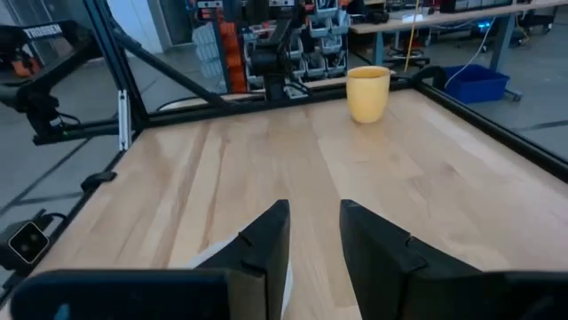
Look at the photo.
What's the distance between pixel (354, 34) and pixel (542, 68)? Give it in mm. Straight line: 2360 millimetres.
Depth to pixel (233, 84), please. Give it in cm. I'd say 270.4 centimetres.
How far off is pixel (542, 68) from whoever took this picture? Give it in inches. I'd say 118.5 inches.
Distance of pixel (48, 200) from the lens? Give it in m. 2.156 metres.
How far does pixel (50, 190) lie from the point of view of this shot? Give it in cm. About 226.8 centimetres.
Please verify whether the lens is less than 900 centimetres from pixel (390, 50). Yes.
